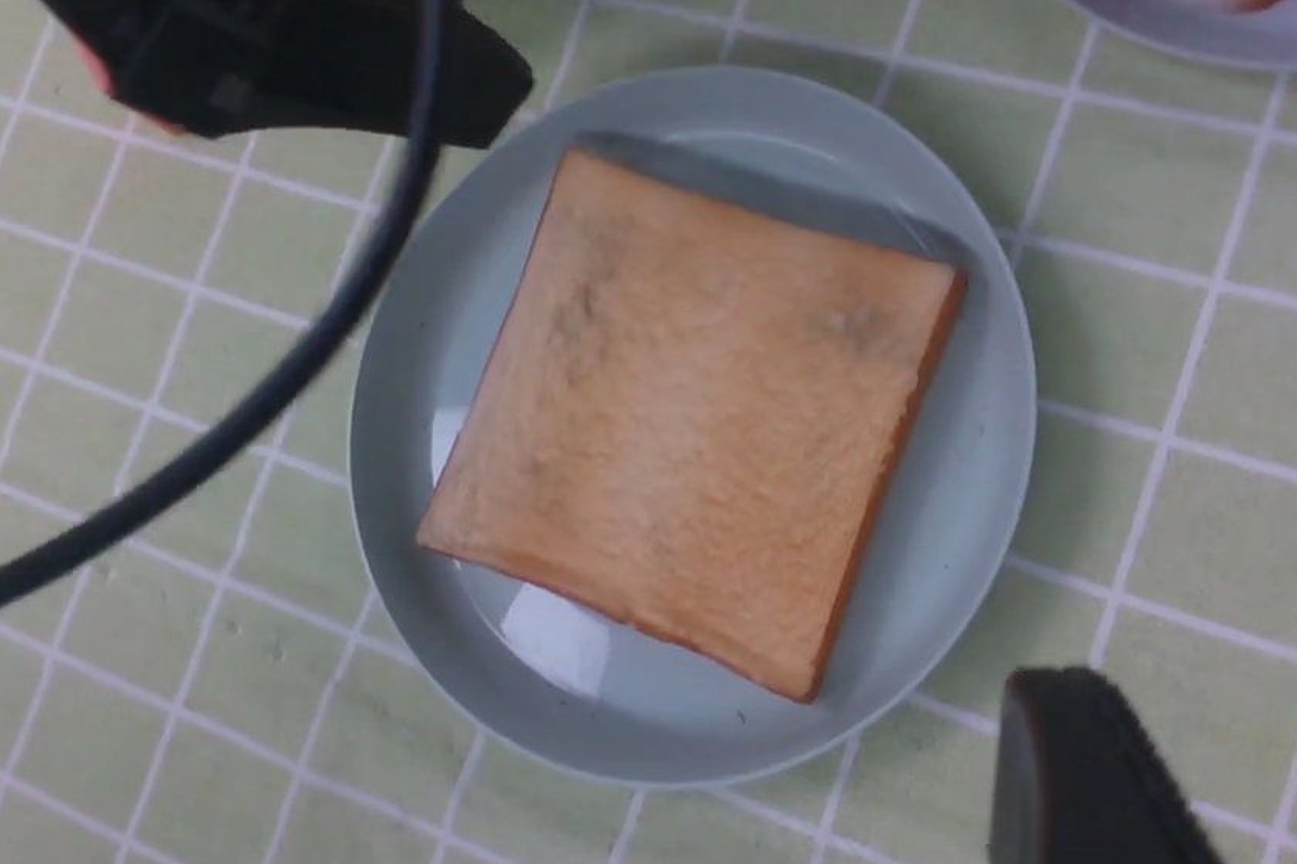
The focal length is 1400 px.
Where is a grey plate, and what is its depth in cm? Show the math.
Position in the image: (601, 698)
Endpoints: (391, 616), (995, 238)
Size in the image = sqrt((995 - 391)**2 + (616 - 238)**2) = 713 px
Physical size ~ 18.6 cm
Distance = focal length * physical size / size in the image = 1400 * 18.6 / 713 = 36.5 cm
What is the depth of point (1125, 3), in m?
0.356
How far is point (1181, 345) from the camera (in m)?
0.344
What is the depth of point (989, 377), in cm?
35.2
